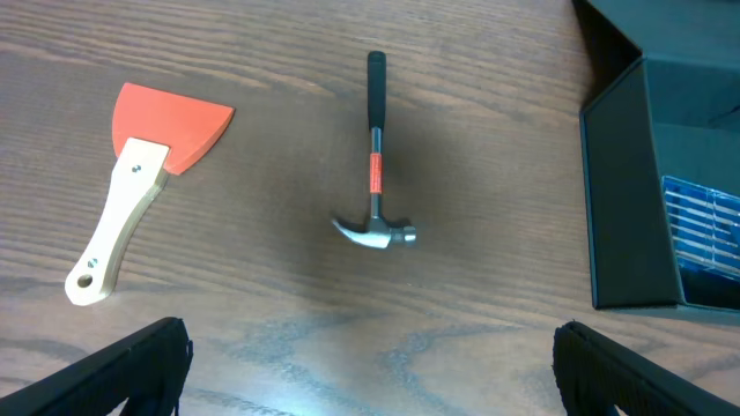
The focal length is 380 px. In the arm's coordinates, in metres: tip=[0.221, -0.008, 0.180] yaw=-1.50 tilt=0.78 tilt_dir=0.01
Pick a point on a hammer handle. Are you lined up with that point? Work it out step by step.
Hammer handle: pixel (376, 57)
Spot straight below the gripper: (352, 337)
Gap right in the picture ~ 0.014 m
Gap up in the picture ~ 0.245 m
Picture right, in the arm's axes = (cos(yaw), sin(yaw)) = (cos(-1.50), sin(-1.50)) = (0.071, -0.997)
Picture up, in the arm's axes = (-sin(yaw), cos(yaw)) = (0.997, 0.071)
Move = gap right * picture right + gap up * picture up = 0.014 * (0.071, -0.997) + 0.245 * (0.997, 0.071) = (0.245, 0.003) m
New position = tip + move = (0.221, -0.008) + (0.245, 0.003) = (0.466, -0.005) m
Distance to move = sqrt(0.245**2 + 0.003**2) = 0.245 m
Lined up (within 0.02 m)? 0.245 >= 0.02, so no
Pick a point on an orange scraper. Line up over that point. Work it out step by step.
Orange scraper: pixel (168, 125)
Spot straight below the gripper: (352, 337)
Gap right in the picture ~ -0.158 m
Gap up in the picture ~ 0.164 m
Picture right, in the arm's axes = (cos(yaw), sin(yaw)) = (cos(-1.50), sin(-1.50)) = (0.071, -0.997)
Picture up, in the arm's axes = (-sin(yaw), cos(yaw)) = (0.997, 0.071)
Move = gap right * picture right + gap up * picture up = -0.158 * (0.071, -0.997) + 0.164 * (0.997, 0.071) = (0.152, 0.169) m
New position = tip + move = (0.221, -0.008) + (0.152, 0.169) = (0.373, 0.161) m
Distance to move = sqrt(0.152**2 + 0.169**2) = 0.227 m
Lined up before the move (within 0.02 m)? 0.227 >= 0.02, so no
